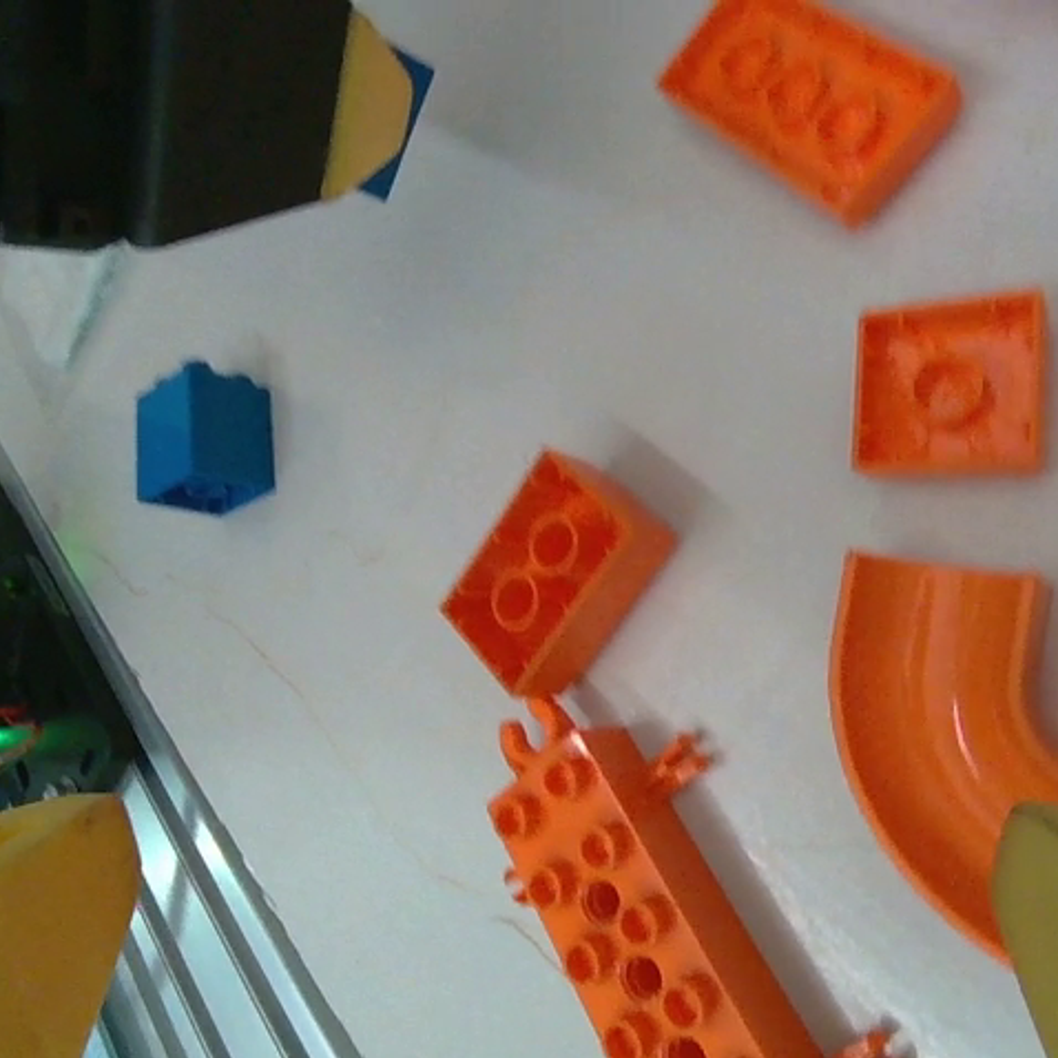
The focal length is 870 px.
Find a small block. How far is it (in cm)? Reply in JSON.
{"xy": [554, 567], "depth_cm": 19.3}
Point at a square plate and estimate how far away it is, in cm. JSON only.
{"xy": [950, 384], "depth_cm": 16.1}
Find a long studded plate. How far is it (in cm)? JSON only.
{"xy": [647, 908], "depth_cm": 16.7}
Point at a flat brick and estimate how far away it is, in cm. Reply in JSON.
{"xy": [806, 100], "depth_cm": 18.4}
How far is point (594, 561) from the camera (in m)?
0.192
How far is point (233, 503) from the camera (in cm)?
29.8
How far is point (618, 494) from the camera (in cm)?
20.0
